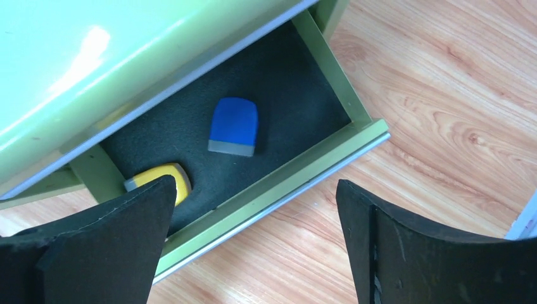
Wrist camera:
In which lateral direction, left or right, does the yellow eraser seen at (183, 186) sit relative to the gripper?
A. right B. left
B
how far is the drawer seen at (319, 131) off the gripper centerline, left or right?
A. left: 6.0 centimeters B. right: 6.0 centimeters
B
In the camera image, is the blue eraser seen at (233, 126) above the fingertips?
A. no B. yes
B
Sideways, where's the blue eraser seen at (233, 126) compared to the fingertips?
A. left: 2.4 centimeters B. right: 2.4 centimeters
A
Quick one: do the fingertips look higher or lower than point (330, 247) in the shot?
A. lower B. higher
B
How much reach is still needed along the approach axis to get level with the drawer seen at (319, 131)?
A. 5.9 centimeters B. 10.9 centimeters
B
